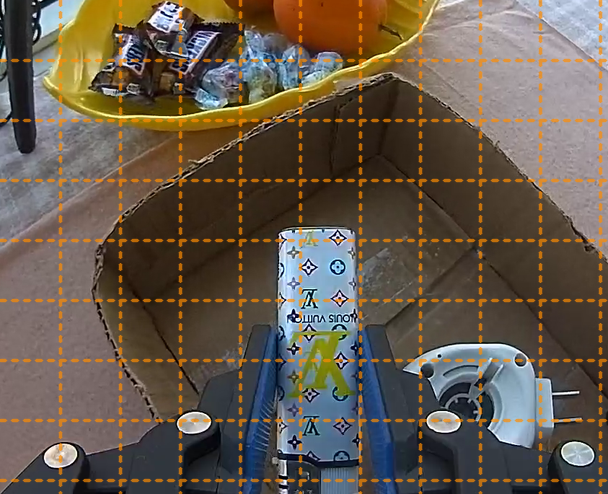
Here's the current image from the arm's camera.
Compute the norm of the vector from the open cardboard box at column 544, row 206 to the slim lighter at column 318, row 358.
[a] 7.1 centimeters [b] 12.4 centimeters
[b]
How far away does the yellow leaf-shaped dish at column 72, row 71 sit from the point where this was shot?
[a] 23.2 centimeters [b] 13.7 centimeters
[a]
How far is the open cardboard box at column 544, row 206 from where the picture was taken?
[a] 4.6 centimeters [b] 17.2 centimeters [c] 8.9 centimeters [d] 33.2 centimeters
[b]
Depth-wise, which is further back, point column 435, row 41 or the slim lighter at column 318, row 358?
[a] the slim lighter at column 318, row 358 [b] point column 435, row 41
[b]
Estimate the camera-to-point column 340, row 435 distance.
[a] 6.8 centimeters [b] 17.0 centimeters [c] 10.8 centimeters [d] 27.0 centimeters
[c]
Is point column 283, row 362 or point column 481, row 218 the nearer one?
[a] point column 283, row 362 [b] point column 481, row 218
[a]
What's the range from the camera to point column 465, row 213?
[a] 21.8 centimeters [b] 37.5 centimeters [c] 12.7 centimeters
[a]
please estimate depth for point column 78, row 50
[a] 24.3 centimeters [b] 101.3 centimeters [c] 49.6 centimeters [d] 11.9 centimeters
[a]
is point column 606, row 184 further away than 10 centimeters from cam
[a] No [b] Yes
[b]
